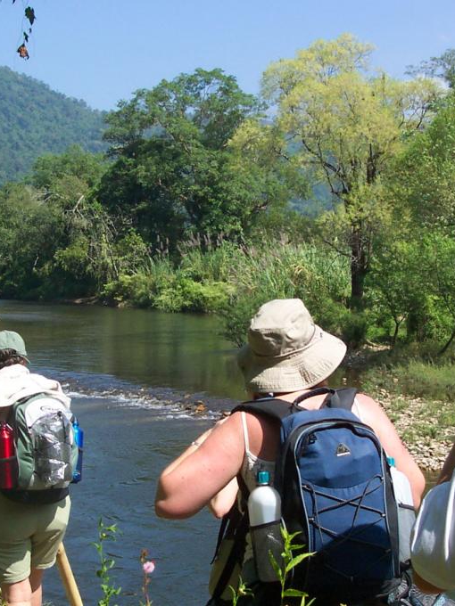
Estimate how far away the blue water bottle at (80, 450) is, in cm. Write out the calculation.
Opposite edges: (77, 419), (77, 483)
True span ≈ 30.6 cm
Span in the image = 483 - 419 = 64 px
Focal length ≈ 830 px
Distance = focal length · true span / span in the image = 830 · 30.6 / 64 = 396.8 cm
